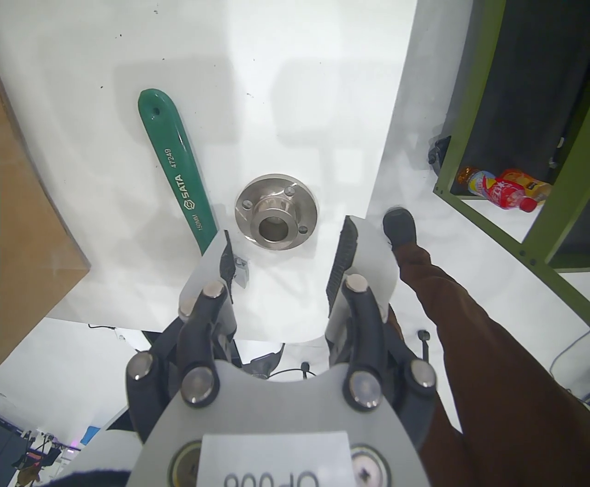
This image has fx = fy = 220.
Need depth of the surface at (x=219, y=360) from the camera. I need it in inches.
The camera is 2.6 in from the surface at (x=219, y=360).

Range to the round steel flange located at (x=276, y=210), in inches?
Approximately 5.4 in.

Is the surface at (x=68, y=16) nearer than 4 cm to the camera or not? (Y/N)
N.

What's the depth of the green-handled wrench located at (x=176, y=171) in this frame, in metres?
About 0.136 m.

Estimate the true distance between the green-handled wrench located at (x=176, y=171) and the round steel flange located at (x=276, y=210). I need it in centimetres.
My estimate is 6.6 cm.

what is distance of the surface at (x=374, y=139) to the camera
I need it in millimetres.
That's 125 mm.

